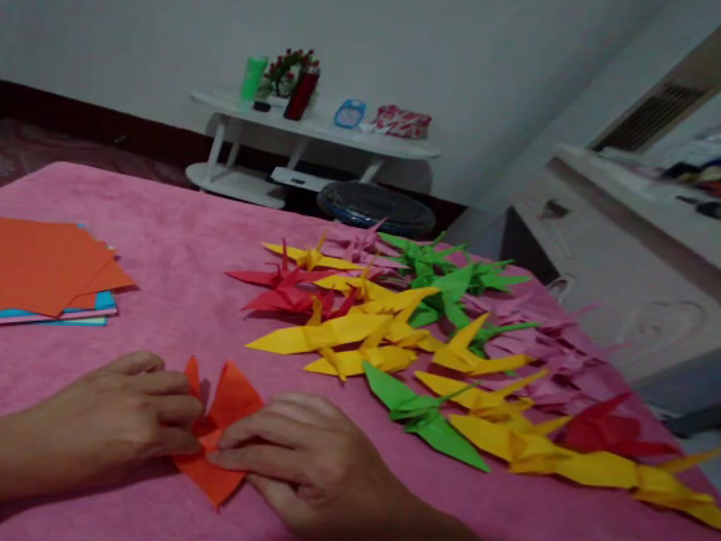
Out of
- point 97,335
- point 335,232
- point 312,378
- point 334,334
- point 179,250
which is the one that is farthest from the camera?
point 335,232

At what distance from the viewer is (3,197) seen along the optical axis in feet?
1.375

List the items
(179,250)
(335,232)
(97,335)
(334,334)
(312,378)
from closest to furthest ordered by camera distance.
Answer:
1. (97,335)
2. (312,378)
3. (334,334)
4. (179,250)
5. (335,232)

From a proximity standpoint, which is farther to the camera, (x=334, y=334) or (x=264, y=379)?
(x=334, y=334)

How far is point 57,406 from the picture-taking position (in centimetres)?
16.4

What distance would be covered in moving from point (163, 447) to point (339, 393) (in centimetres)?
19.7

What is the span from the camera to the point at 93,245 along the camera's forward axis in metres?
0.386

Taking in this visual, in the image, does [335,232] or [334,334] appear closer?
[334,334]

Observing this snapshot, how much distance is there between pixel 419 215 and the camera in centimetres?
129.3

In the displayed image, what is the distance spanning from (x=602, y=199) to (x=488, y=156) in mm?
1142

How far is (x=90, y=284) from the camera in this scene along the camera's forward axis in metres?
0.333

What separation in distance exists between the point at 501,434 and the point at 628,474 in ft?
0.355

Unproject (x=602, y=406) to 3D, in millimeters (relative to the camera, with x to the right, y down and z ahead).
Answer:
(200, 164, 442)

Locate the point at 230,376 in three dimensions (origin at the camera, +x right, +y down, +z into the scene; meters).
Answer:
(-0.083, 0.095, 0.258)

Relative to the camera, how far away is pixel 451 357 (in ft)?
1.467

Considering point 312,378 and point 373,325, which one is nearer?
point 312,378

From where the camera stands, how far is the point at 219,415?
0.262 metres

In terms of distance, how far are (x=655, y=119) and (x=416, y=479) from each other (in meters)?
1.431

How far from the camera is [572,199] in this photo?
118.6 centimetres

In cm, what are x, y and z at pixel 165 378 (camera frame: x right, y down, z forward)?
(-11.1, 8.5, 21.4)

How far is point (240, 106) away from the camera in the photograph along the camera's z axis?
1.631m

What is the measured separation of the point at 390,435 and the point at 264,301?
19.2 centimetres

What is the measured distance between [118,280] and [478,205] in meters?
2.042
